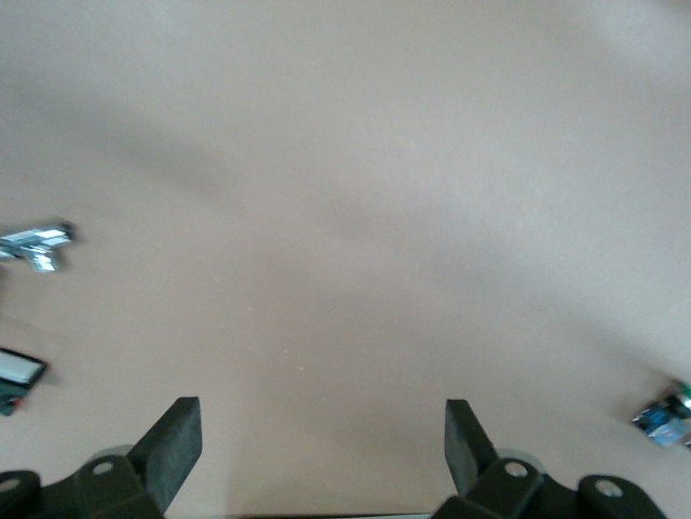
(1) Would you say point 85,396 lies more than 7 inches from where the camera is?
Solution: yes
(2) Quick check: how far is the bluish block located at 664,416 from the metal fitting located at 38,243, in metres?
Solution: 0.709 metres
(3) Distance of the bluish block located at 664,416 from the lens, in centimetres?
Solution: 52.3 centimetres
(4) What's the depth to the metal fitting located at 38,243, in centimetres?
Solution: 34.0 centimetres
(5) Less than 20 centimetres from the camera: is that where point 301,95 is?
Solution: no
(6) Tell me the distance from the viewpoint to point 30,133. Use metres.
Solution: 0.329 metres
